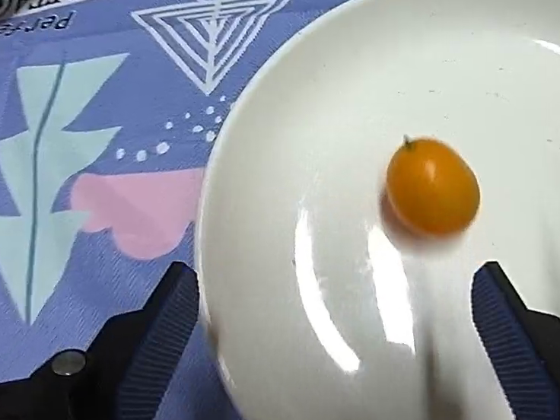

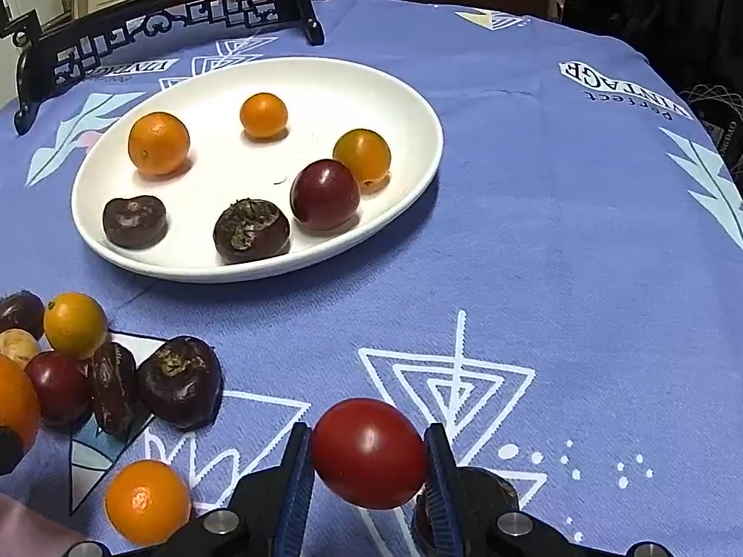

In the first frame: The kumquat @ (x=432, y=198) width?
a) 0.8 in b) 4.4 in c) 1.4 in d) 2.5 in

c)

